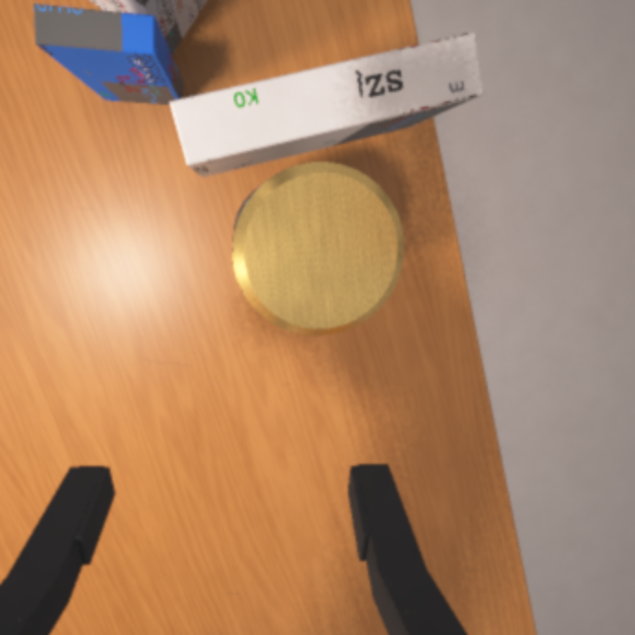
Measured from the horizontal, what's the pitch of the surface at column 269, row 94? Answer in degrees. Approximately 0 deg.
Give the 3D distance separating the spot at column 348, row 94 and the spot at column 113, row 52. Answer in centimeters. Approximately 9 centimeters.
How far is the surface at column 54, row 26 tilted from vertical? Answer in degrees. Approximately 90 deg.
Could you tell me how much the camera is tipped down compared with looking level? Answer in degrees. Approximately 73 deg.
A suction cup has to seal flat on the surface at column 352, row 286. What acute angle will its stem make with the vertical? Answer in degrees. Approximately 0 deg.
